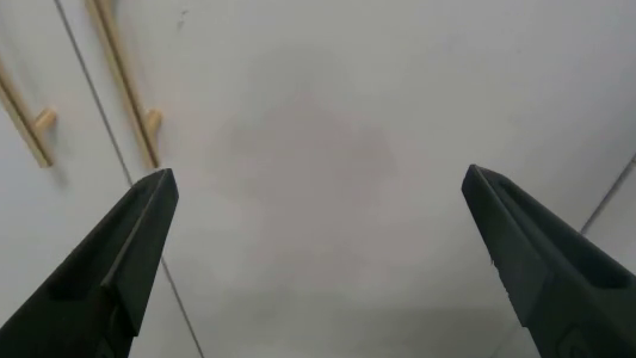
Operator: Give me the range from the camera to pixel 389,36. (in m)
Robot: Around 0.235m
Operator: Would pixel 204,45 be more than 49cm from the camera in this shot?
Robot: No
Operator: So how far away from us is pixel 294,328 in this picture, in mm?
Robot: Around 490mm
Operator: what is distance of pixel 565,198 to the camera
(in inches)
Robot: Around 12.9in
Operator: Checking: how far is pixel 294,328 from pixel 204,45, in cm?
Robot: Around 37.6cm
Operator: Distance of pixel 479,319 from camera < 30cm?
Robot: No
